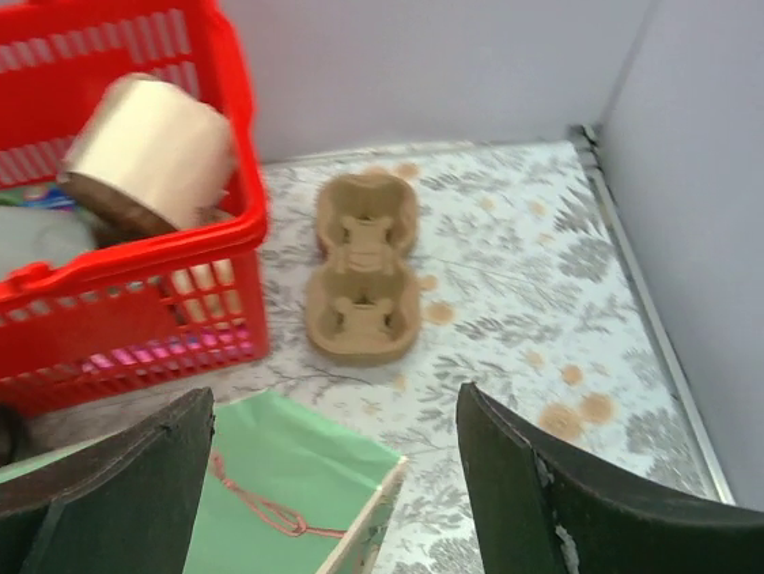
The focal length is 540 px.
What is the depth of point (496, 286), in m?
0.576
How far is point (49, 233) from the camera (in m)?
0.444
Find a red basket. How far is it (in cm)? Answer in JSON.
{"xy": [4, 82], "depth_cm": 50.0}
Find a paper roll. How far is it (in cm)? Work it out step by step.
Pixel: (150, 162)
Edge pixels: (114, 221), (193, 98)
Span in pixels = sqrt((193 - 114)^2 + (221 - 98)^2) = 146 px
Real span: about 11.9 cm
Distance from the camera = focal length * real span / span in pixels = 540 * 11.9 / 146 = 44.0 cm
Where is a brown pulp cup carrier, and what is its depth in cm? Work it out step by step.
Pixel: (363, 293)
Edge pixels: (317, 269), (411, 269)
Span in pixels = 411 - 317 = 94 px
Real span: about 9.0 cm
Distance from the camera = focal length * real span / span in pixels = 540 * 9.0 / 94 = 51.7 cm
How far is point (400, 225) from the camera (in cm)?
55.5
